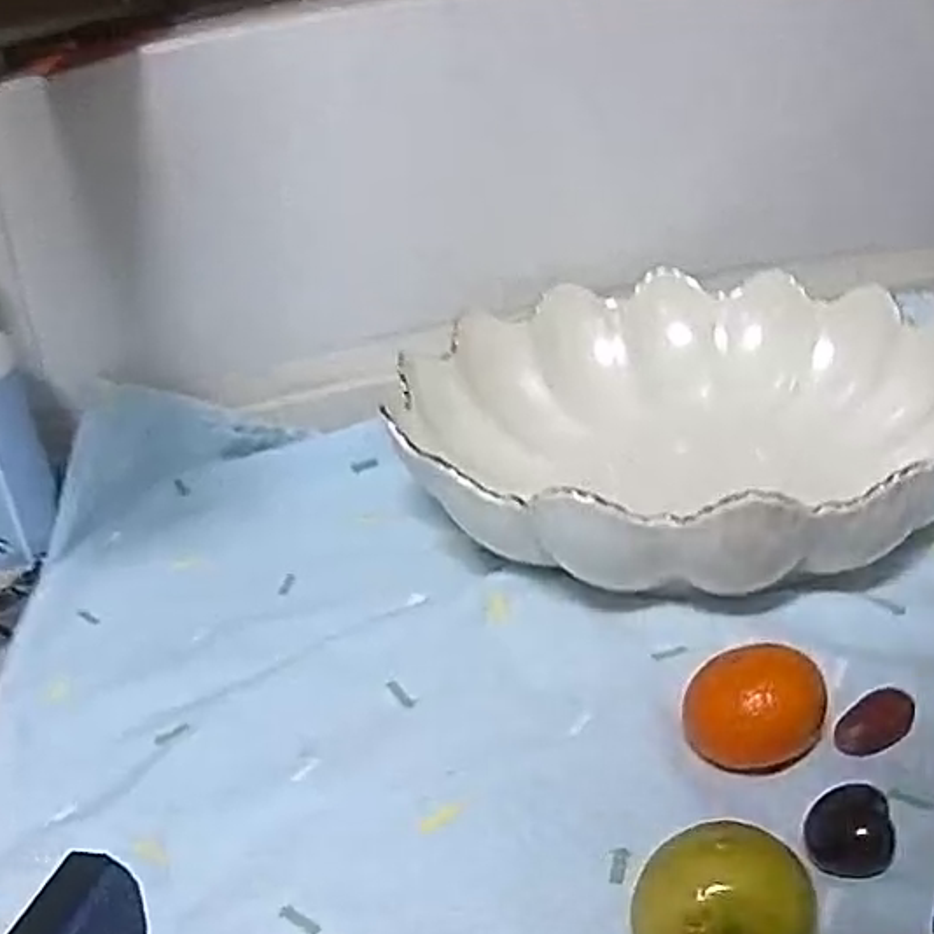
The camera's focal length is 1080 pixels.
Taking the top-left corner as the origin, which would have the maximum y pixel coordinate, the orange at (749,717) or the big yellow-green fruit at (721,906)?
the big yellow-green fruit
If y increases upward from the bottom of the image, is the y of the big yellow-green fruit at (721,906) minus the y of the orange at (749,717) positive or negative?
negative
